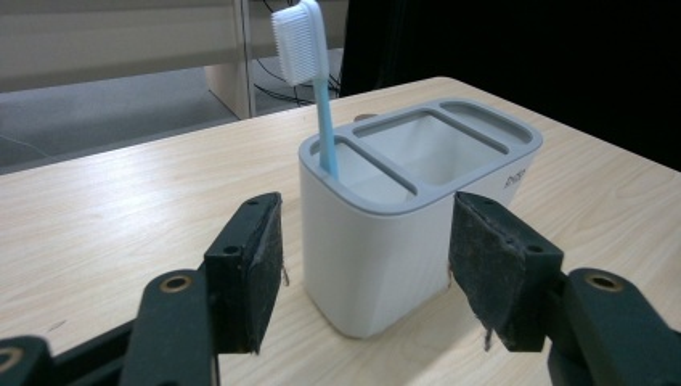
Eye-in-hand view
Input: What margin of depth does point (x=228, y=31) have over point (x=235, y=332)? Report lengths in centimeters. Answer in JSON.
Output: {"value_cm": 144.9}
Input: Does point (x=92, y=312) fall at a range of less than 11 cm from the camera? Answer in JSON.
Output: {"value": false}
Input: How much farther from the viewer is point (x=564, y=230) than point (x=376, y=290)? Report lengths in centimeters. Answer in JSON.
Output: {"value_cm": 13.7}
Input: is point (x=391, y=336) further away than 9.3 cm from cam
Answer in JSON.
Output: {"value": true}
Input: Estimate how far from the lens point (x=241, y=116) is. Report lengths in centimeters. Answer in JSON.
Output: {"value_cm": 186.5}
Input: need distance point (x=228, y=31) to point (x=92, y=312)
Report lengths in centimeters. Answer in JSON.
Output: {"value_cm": 155.7}
